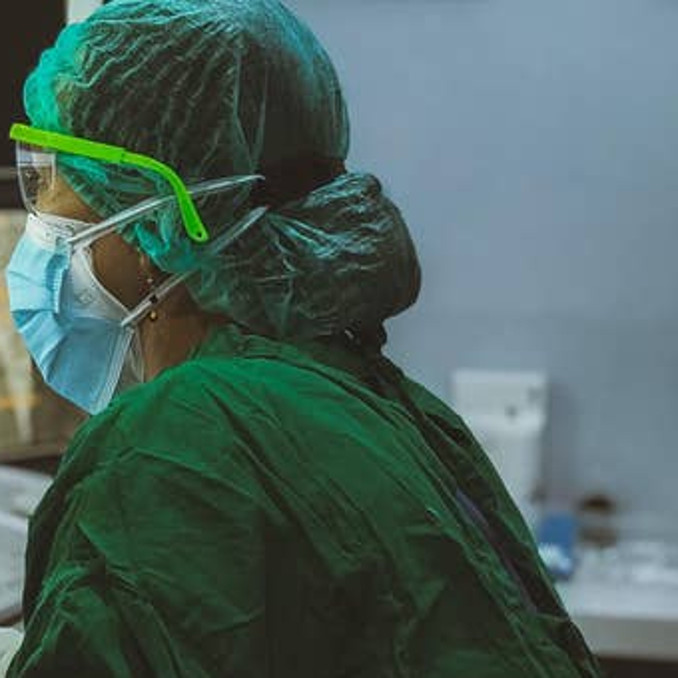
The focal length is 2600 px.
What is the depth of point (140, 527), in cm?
154.9
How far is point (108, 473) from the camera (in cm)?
157.5
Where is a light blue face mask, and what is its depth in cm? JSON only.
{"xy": [84, 306], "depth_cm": 183.0}
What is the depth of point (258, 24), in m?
1.73
